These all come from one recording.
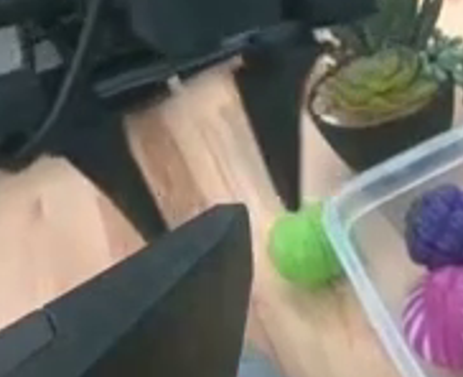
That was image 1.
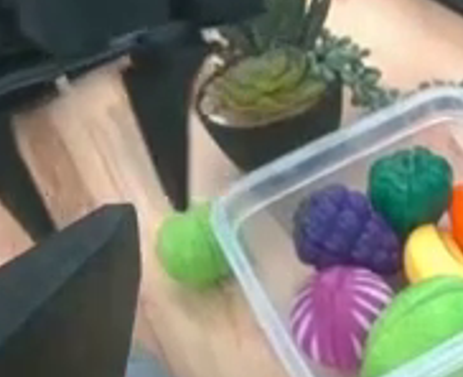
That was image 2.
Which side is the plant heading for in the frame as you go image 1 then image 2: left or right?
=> Left
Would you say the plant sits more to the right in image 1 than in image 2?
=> Yes
